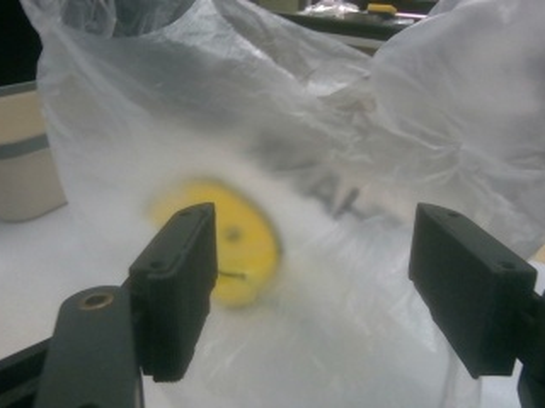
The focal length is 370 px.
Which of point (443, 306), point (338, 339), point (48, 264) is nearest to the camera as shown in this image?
point (443, 306)

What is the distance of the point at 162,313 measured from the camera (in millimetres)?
71

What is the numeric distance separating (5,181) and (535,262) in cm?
53.9

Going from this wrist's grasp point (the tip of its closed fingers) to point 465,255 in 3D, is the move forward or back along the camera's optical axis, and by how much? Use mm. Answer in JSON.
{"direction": "back", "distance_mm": 36}

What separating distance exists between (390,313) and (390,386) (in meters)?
0.06

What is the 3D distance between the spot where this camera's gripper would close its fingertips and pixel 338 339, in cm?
19.7

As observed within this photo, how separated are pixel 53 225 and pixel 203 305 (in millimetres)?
365

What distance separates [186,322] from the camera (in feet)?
0.25

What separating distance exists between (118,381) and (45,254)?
35.7cm

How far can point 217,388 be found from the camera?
243 millimetres

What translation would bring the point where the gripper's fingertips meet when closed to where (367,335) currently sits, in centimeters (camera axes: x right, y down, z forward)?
(6.1, 9.5, 17.1)

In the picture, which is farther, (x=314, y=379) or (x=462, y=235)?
(x=314, y=379)

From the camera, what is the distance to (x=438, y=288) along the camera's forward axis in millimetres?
88

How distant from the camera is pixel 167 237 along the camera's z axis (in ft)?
0.27

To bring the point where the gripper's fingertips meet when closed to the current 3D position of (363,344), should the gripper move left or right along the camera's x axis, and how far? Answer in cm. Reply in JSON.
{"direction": "right", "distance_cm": 5.7}

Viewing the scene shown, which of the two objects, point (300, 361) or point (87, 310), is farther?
point (300, 361)

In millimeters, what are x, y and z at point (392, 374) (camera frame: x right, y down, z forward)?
(84, 120, 257)

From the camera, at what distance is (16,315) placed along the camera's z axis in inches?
11.31

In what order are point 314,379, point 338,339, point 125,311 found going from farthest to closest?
1. point 338,339
2. point 314,379
3. point 125,311

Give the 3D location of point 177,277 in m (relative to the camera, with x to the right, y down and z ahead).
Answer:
(-0.018, 0.014, 0.071)

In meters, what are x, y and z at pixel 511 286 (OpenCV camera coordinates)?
(0.044, 0.015, 0.067)

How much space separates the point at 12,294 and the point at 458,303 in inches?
13.48

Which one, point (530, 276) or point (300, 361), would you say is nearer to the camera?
point (530, 276)

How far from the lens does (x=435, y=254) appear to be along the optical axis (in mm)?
89

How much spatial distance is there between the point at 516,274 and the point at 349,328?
0.780 ft

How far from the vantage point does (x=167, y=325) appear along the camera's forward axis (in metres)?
0.07

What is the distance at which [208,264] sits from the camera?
0.10 m
